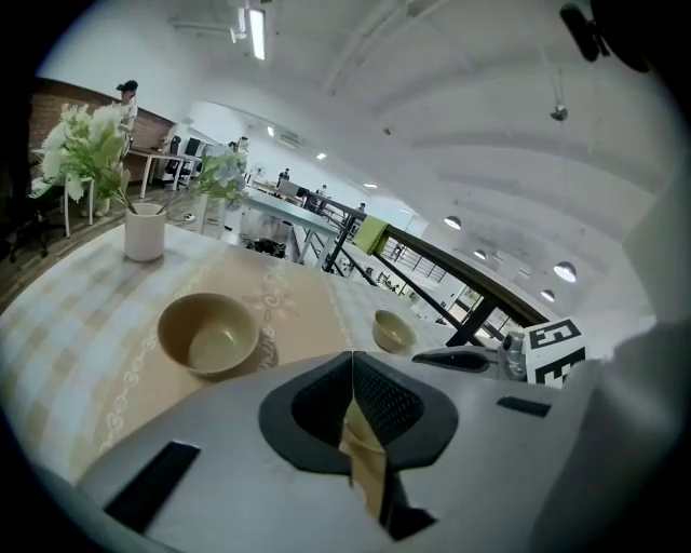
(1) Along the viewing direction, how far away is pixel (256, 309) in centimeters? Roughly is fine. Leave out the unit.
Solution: 26
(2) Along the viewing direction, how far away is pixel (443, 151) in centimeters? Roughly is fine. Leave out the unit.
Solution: 296
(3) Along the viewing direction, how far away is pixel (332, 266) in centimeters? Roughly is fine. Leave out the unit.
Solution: 174
